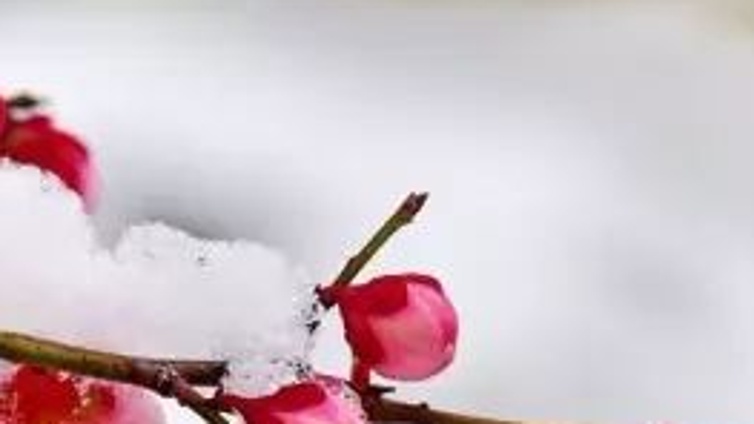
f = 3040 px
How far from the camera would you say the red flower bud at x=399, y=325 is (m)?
About 0.250 metres from the camera.

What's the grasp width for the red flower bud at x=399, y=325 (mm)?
That'd be about 9 millimetres.

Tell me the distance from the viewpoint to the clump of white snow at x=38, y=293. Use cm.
26.7 centimetres.

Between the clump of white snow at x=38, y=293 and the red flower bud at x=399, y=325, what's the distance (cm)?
It comes to 3.6 centimetres.

